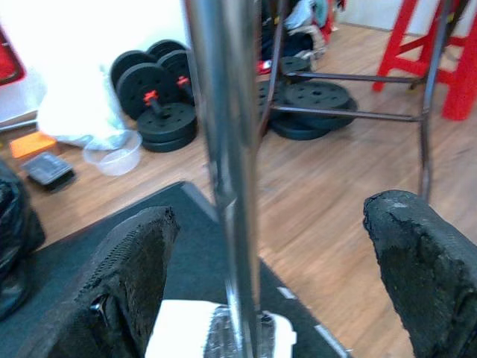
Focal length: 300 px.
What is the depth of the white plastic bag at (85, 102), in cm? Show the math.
Real size ~ 25.7 cm
Edge pixels: (77, 145), (93, 66)
Apparent size = sqrt((93 - 77)**2 + (145 - 66)**2) = 81 px
Distance = focal length * real size / apparent size = 300 * 25.7 / 81 = 95.2 cm
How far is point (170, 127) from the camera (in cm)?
94.0
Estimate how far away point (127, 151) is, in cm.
96.5
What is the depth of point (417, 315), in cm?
7.5
